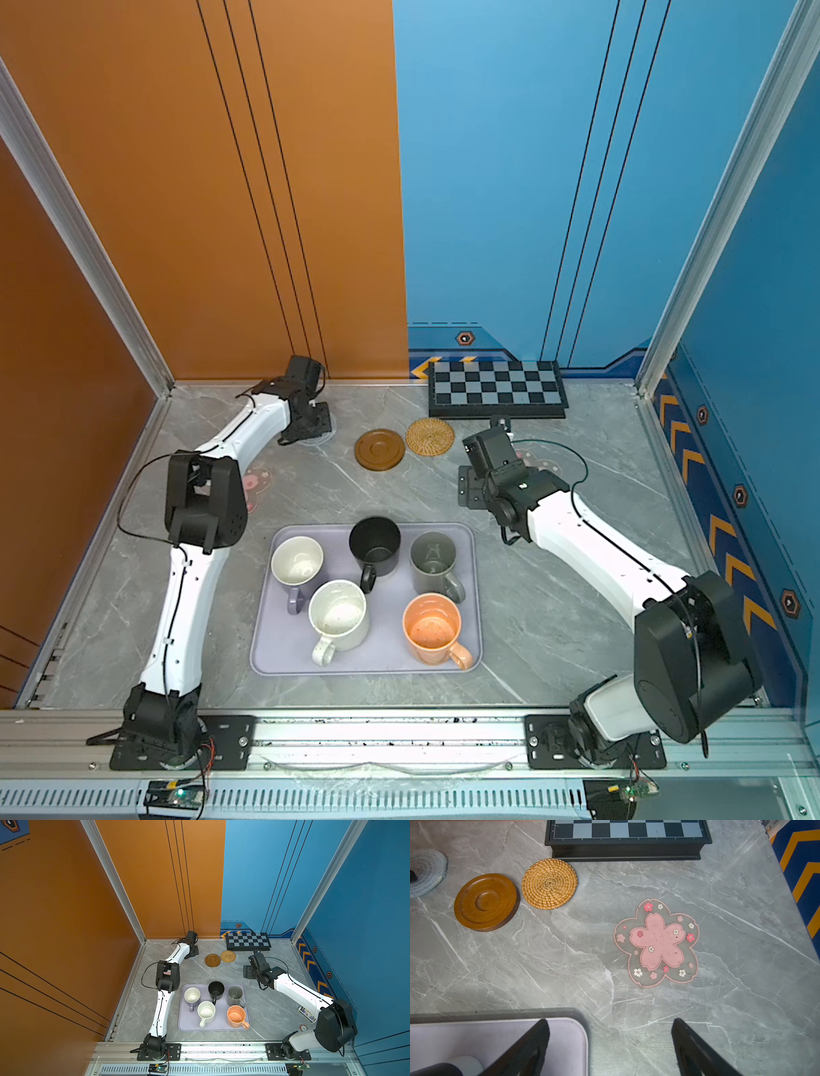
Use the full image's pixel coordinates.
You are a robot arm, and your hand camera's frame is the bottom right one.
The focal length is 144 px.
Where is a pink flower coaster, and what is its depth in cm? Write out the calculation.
Pixel: (656, 942)
Edge pixels: (652, 898), (661, 980)
Apparent size = √((661 − 652)² + (980 − 898)²) = 82 px
True size ≈ 14.5 cm
Distance from the camera = focal length × true size / apparent size = 144 × 14.5 / 82 = 25.5 cm
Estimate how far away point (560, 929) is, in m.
0.26
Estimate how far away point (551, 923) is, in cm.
26.4
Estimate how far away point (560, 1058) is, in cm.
20.6
